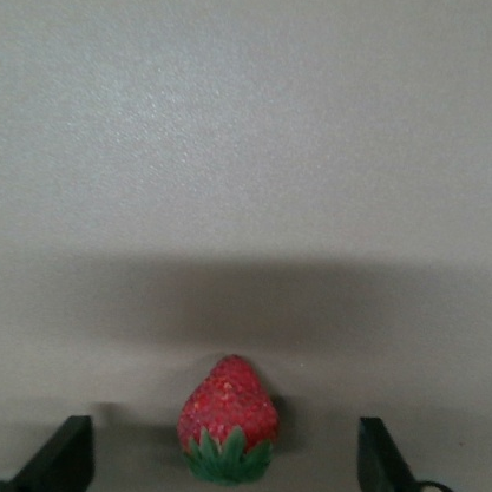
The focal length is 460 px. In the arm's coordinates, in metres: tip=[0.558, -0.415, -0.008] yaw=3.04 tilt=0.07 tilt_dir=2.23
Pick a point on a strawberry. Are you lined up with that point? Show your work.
Strawberry: at (229, 415)
Where the gripper would land: (226, 428)
Gap right in the picture ≈ 0.002 m
Gap up in the picture ≈ 0.019 m
Picture right, in the arm's axes = (cos(yaw), sin(yaw)) = (cos(3.04), sin(3.04)) = (-0.995, 0.101)
Picture up, in the arm's axes = (-sin(yaw), cos(yaw)) = (-0.101, -0.995)
Move = gap right × picture right + gap up × picture up = 0.002 × (-0.995, 0.101) + 0.019 × (-0.101, -0.995) = (-0.004, -0.019) m
New position = tip + move = (0.558, -0.415) + (-0.004, -0.019) = (0.554, -0.434) m
Distance to move = √((-0.004)² + (-0.019)²) = 0.019 m
Lined up (within 0.02 m)? 0.019 < 0.02, so yes
